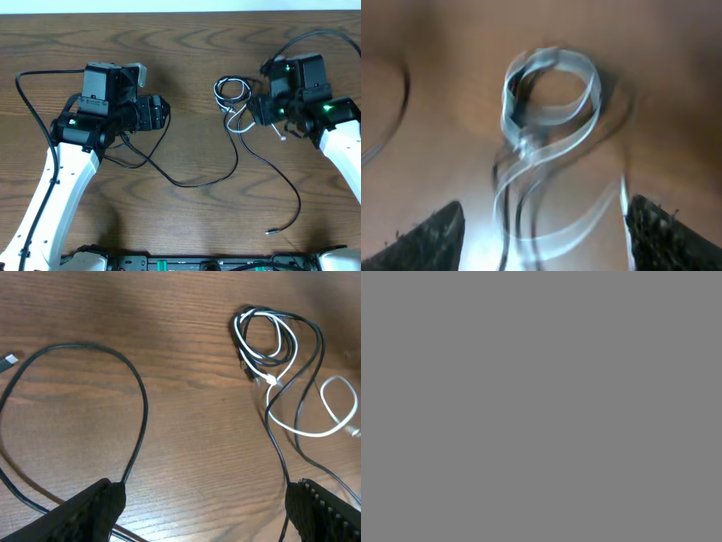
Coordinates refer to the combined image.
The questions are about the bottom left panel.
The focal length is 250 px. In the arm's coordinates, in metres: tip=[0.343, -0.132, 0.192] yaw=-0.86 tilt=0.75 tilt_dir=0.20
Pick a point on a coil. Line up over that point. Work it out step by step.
Coil: at (244, 340)
Going straight down, the gripper lands at: (132, 464)
Offset right in the picture ~ 0.145 m
Offset up in the picture ~ 0.172 m
Picture right, in the arm's axes = (cos(yaw), sin(yaw)) = (cos(-0.86), sin(-0.86)) = (0.652, -0.758)
Picture up, in the arm's axes = (-sin(yaw), cos(yaw)) = (0.758, 0.652)
Move = offset right * picture right + offset up * picture up = 0.145 * (0.652, -0.758) + 0.172 * (0.758, 0.652) = (0.225, 0.002) m
Target = tip + move = (0.343, -0.132) + (0.225, 0.002) = (0.568, -0.130) m
Distance to move = sqrt(0.225**2 + 0.002**2) = 0.225 m
Lined up already (within 0.02 m)? 0.225 >= 0.02, so no
